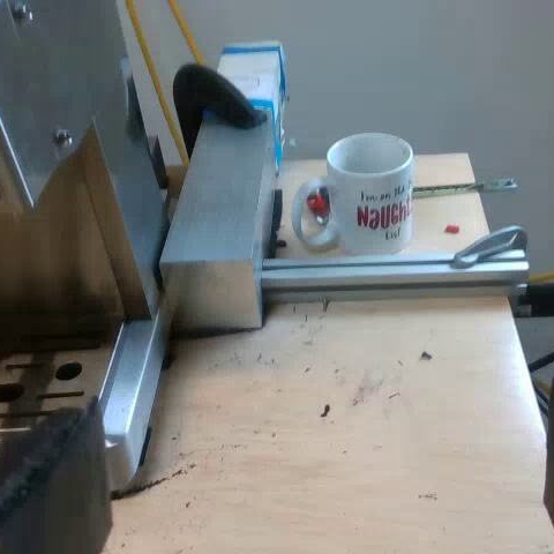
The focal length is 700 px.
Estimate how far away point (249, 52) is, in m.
0.929
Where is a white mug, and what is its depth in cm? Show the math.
Position in the image: (372, 208)
Edge pixels: (297, 193), (412, 193)
Size in the image = 412 - 297 = 115 px
Actual size ~ 10.9 cm
Depth = focal length * actual size / size in the image = 700 * 10.9 / 115 = 66.3 cm
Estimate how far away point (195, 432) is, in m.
0.537
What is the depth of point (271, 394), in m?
0.561
